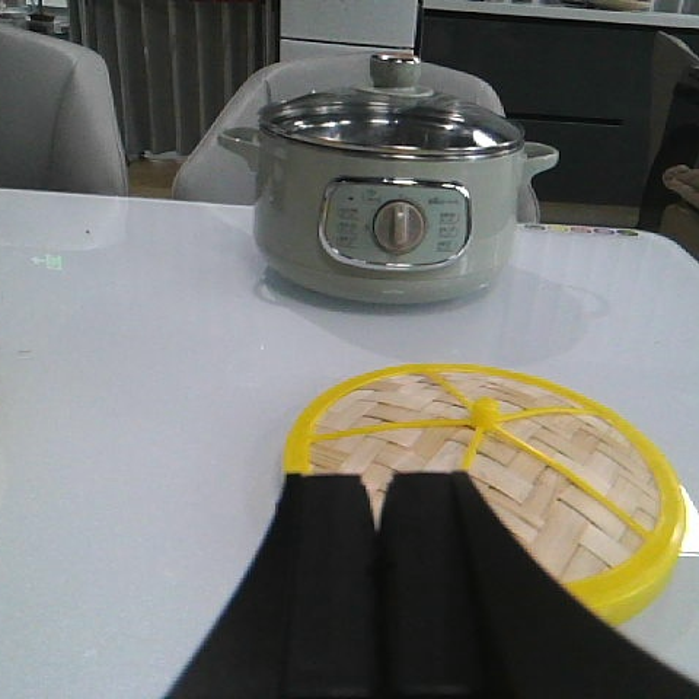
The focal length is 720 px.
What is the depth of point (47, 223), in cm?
78.1
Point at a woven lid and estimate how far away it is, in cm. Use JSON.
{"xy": [580, 487], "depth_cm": 37.1}
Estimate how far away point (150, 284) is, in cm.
64.9
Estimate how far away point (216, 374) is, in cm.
51.4
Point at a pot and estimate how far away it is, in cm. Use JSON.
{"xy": [392, 181], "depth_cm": 55.6}
